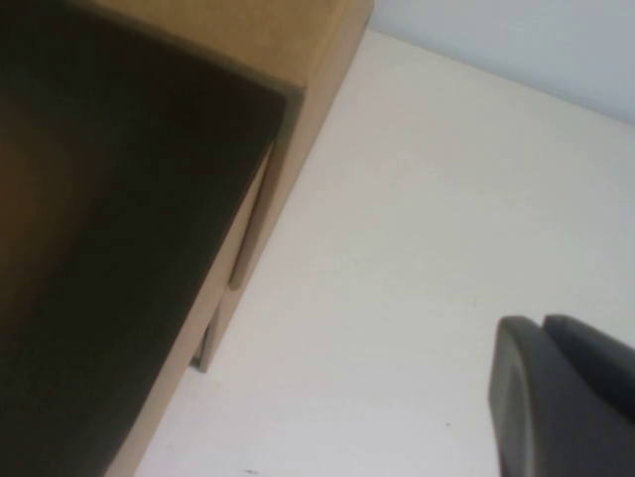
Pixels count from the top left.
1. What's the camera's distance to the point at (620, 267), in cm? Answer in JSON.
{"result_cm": 52.6}
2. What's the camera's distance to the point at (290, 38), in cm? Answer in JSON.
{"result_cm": 19.5}
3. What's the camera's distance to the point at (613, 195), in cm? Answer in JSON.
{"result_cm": 56.6}
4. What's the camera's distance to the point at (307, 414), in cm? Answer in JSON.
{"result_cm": 41.2}
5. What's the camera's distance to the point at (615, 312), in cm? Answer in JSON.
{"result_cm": 50.2}
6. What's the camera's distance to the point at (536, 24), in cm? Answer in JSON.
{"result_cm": 56.6}
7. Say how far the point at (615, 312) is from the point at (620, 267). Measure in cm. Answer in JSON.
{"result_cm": 4.7}
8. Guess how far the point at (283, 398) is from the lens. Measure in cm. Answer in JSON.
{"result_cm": 41.4}
